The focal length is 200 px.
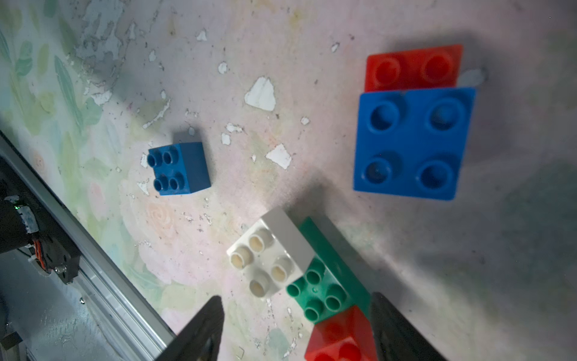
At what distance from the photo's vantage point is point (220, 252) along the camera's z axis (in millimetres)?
166

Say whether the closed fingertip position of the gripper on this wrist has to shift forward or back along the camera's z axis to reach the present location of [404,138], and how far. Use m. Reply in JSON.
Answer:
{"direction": "back", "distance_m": 0.029}

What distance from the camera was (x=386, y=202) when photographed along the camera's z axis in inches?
4.29

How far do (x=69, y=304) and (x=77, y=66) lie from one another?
33.1 cm

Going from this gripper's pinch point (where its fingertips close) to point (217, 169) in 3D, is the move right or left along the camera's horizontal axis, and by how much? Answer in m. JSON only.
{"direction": "left", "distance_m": 0.055}

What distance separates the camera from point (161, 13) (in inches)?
5.48

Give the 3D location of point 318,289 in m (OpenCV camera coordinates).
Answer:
(0.015, 0.055, 0.116)

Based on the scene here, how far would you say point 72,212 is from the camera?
0.822 feet

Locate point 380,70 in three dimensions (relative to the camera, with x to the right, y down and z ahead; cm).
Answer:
(3.5, -4.2, 7.9)

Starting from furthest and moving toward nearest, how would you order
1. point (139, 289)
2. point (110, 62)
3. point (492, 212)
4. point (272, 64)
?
point (139, 289) → point (110, 62) → point (272, 64) → point (492, 212)

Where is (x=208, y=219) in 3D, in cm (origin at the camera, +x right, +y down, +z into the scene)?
(-6.7, 2.5, 16.3)

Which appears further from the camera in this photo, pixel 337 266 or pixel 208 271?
pixel 208 271

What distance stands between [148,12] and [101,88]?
0.084 m

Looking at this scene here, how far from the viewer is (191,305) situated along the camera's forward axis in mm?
196

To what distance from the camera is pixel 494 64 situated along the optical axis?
0.082m

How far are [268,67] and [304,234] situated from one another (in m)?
0.093

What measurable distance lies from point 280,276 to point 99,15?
232 millimetres

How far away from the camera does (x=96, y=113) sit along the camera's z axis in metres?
0.190

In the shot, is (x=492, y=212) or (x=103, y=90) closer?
(x=492, y=212)

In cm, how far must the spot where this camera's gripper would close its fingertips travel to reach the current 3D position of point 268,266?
1.9

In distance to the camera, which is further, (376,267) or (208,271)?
(208,271)

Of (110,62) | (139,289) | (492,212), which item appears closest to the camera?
(492,212)

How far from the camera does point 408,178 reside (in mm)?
68

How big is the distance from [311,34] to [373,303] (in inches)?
4.96

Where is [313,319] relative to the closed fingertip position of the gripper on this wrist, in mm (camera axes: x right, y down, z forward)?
(12, 20, 21)

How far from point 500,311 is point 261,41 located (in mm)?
182

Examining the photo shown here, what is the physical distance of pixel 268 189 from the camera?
0.136 meters
